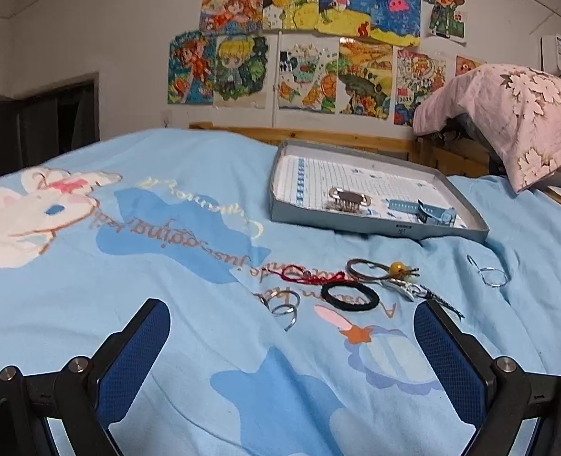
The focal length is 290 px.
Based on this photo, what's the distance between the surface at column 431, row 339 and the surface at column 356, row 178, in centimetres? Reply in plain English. That's roughly 46.7 centimeters.
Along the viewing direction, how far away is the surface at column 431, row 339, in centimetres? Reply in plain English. Maybe 8.9 centimeters.
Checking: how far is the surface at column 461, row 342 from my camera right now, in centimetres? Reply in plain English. Roughly 7.3 centimeters from the viewpoint.
